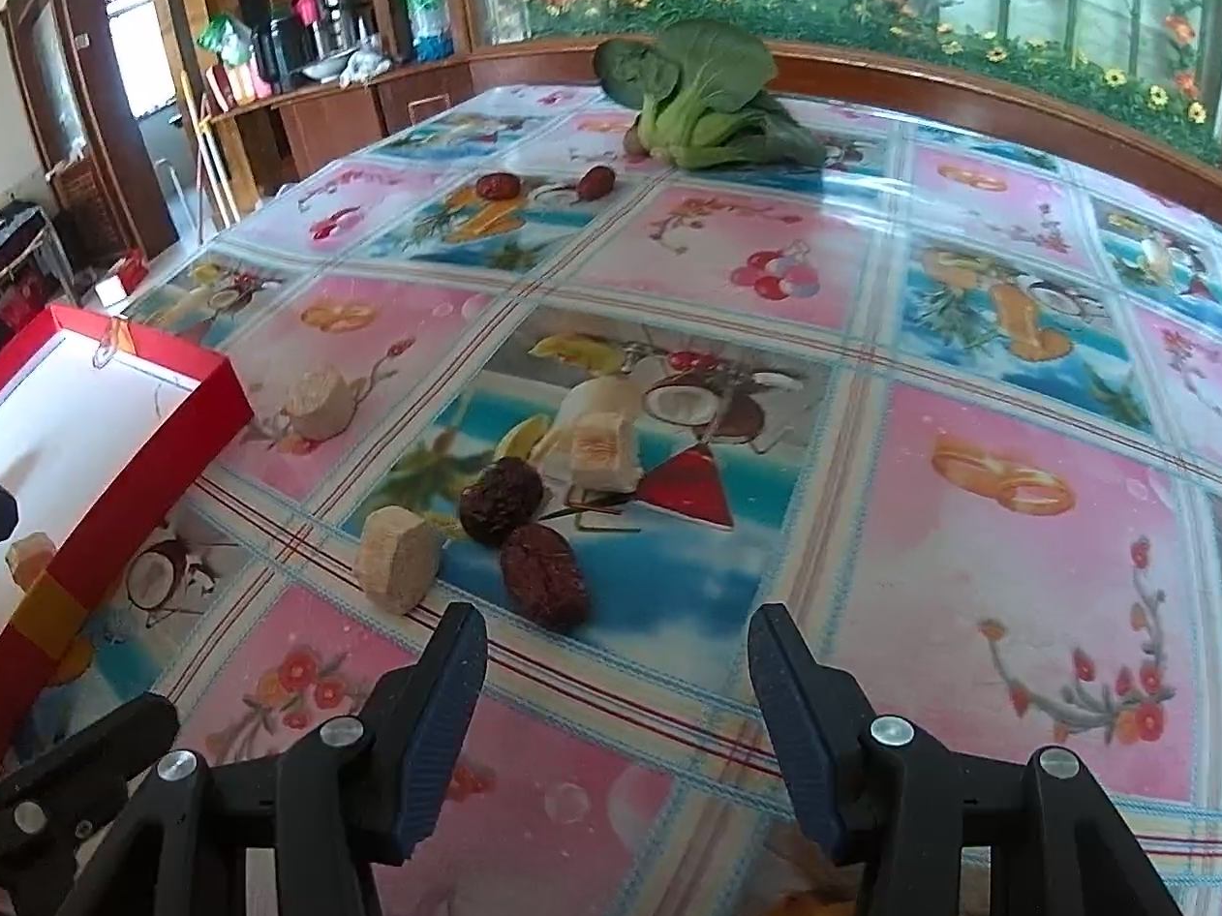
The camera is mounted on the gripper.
the pale fruit chunk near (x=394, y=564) is the destination; in depth from the camera, the leafy green vegetable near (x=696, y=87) goes closer
Left/right direction to push the pale fruit chunk to the leafy green vegetable: right.
depth from camera, the leafy green vegetable vs the wrinkled dark red date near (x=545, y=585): farther
Considering only the image's vertical axis, the way the pale fruit chunk lies from the leafy green vegetable is down.
